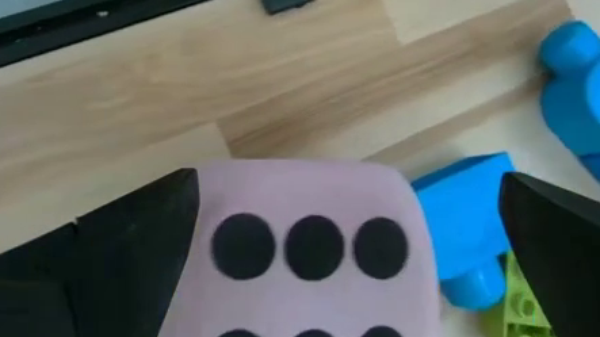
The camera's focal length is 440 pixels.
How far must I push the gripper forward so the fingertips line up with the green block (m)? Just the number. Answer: 0.050
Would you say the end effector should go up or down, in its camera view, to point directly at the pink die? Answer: down
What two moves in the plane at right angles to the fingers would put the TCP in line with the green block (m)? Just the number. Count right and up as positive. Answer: [0.081, -0.103]
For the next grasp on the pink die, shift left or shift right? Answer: left
